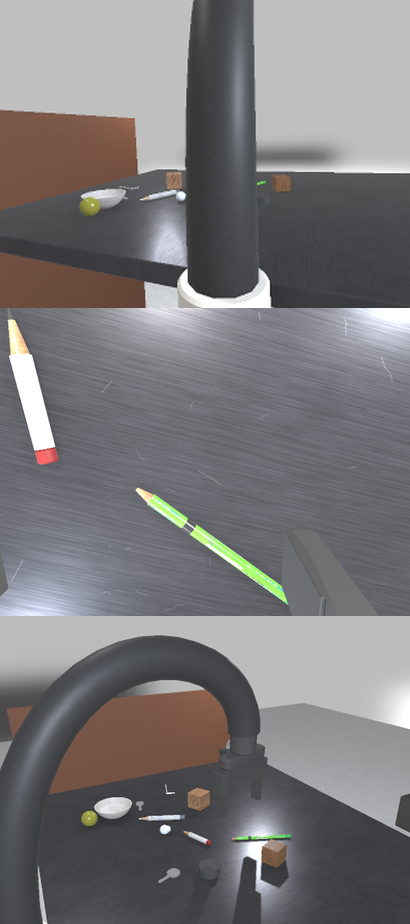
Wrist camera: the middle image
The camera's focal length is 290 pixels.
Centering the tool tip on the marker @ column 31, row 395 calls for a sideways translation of 79 mm to the left.
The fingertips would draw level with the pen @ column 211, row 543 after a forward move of 77 mm.
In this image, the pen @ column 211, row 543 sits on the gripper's right.
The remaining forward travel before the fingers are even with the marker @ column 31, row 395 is 76 mm.
